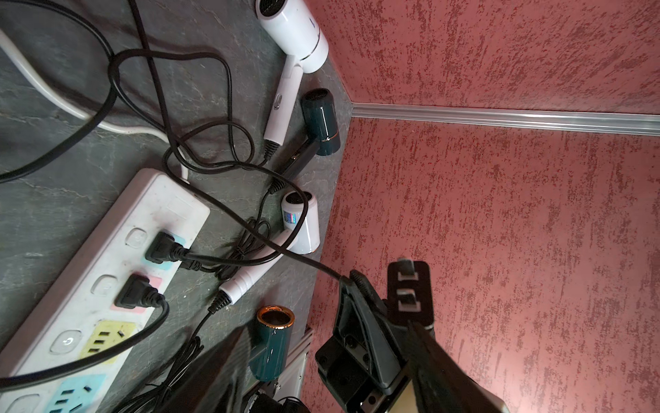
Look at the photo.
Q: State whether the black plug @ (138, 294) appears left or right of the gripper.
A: Left.
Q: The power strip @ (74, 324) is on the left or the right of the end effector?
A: Left.
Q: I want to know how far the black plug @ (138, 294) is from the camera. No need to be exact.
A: About 207 millimeters.
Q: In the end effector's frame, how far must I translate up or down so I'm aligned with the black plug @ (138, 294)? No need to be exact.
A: Down by 72 millimeters.
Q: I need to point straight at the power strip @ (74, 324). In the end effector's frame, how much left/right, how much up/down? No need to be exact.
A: Left by 202 millimeters, down by 75 millimeters.
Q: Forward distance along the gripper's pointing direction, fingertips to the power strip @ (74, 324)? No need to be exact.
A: About 62 millimeters.
